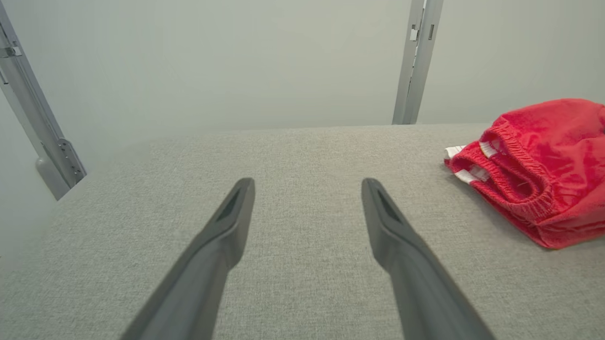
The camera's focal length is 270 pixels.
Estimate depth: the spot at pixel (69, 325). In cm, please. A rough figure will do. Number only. 19
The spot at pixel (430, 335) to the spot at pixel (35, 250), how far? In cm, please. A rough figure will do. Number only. 36
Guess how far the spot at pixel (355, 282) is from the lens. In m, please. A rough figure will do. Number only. 0.21
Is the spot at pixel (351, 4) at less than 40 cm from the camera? no
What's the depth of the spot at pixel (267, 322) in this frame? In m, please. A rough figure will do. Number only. 0.19
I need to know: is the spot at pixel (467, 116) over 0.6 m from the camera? yes
